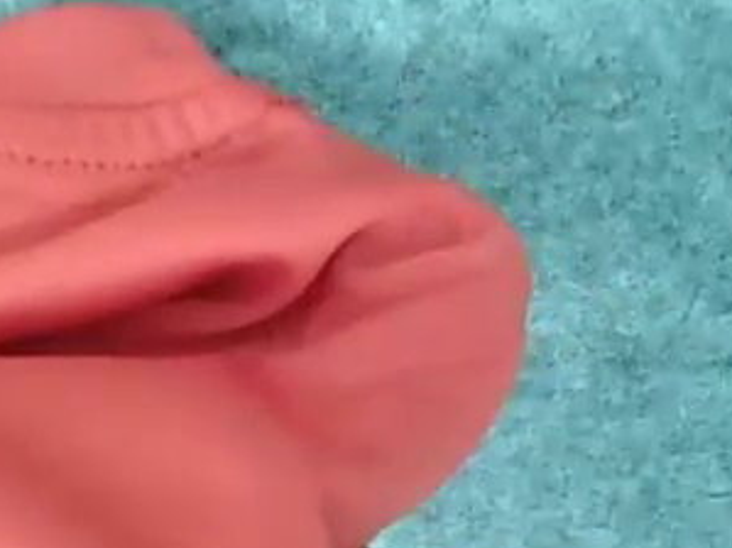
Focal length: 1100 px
distance from camera to the surface at <397, 155> (mm)? -> about 193 millimetres
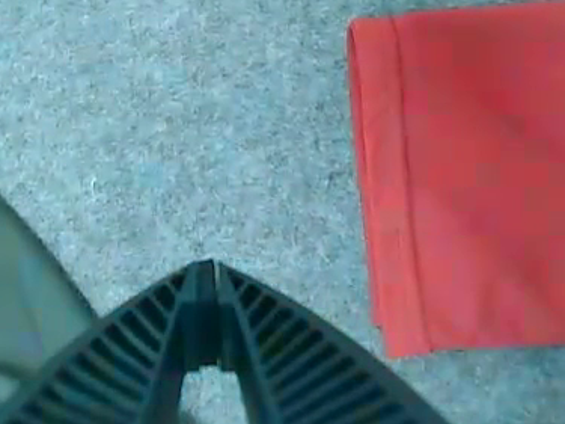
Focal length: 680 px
distance from camera to the surface at <109, 248> (mm)? -> about 328 millimetres
